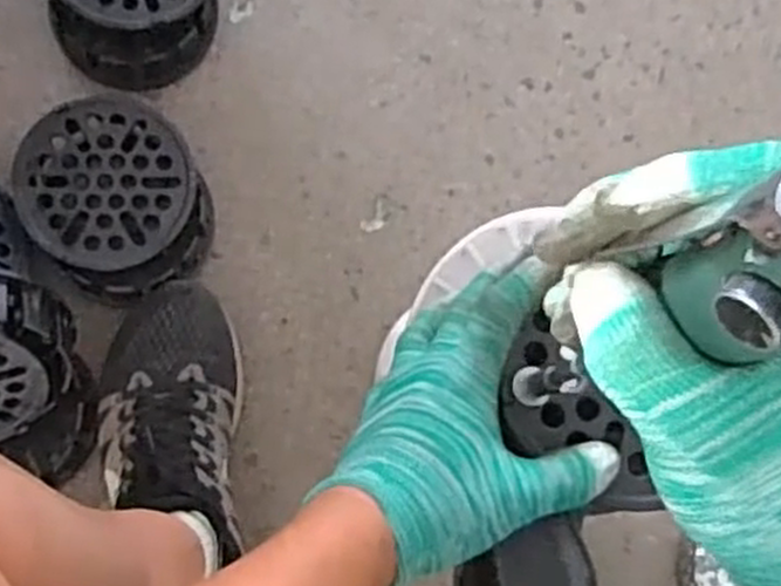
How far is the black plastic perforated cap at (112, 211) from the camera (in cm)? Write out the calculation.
Endpoints: (66, 102), (148, 292)
Real span ≈ 16.4 cm
Apparent span = √((148 - 66)² + (292 - 102)²) = 207 px
Focal length ≈ 920 px
Distance = focal length × real span / apparent span = 920 × 16.4 / 207 = 72.9 cm
